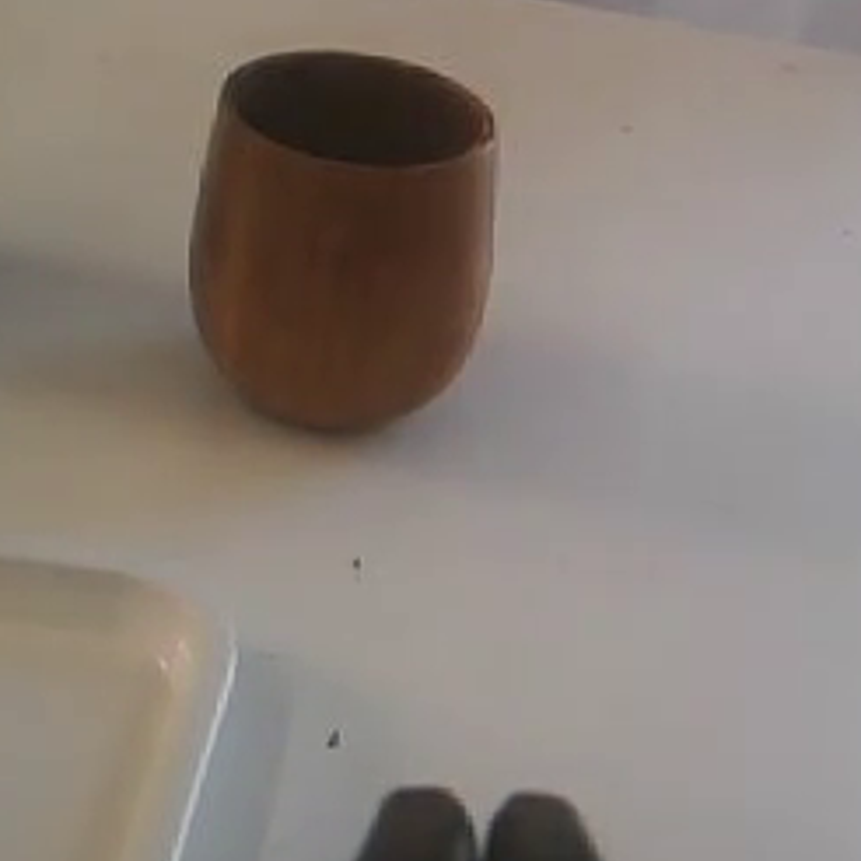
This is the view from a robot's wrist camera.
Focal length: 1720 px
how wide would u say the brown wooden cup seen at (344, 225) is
about 7.1 centimeters

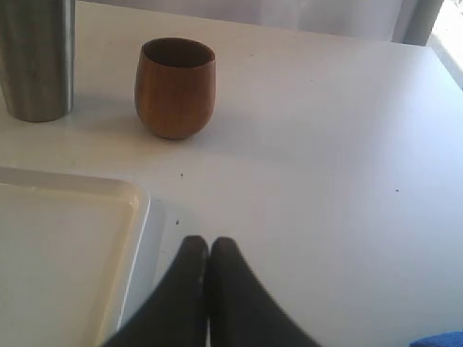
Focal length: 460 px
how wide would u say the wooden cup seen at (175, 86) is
about 7.1 centimeters

